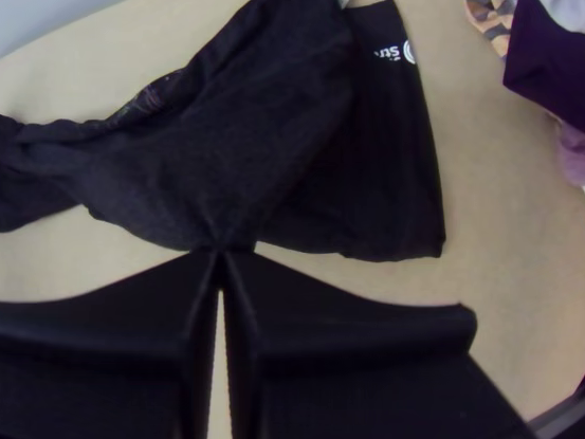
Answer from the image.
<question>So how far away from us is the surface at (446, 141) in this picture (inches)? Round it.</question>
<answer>10</answer>
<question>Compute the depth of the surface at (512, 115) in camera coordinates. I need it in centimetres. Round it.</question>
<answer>25</answer>
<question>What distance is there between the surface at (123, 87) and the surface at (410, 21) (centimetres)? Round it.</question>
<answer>33</answer>
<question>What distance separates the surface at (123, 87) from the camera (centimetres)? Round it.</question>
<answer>38</answer>
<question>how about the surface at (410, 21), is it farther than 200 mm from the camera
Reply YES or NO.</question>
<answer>YES.</answer>
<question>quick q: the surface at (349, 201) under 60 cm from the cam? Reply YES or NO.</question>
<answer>YES.</answer>
